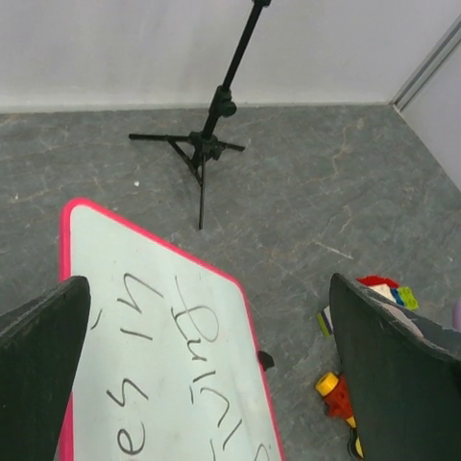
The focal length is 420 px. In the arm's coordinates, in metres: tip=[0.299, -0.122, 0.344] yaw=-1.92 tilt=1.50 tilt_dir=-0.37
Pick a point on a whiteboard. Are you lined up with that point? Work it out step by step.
Whiteboard: at (171, 402)
Where the gripper would land if it went straight down: (142, 398)
Offset right in the picture ~ 0.024 m
Offset up in the picture ~ 0.004 m
Picture right, in the arm's axes = (cos(yaw), sin(yaw)) = (cos(-1.92), sin(-1.92)) = (-0.342, -0.940)
Picture up, in the arm's axes = (-sin(yaw), cos(yaw)) = (0.940, -0.342)
Move = offset right * picture right + offset up * picture up = 0.024 * (-0.342, -0.940) + 0.004 * (0.940, -0.342) = (-0.004, -0.024) m
Goal = tip + move = (0.299, -0.122) + (-0.004, -0.024) = (0.295, -0.146) m
Length of the move = sqrt((-0.004)**2 + (-0.024)**2) = 0.024 m
Lined up (within 0.02 m)? 0.024 >= 0.02, so no
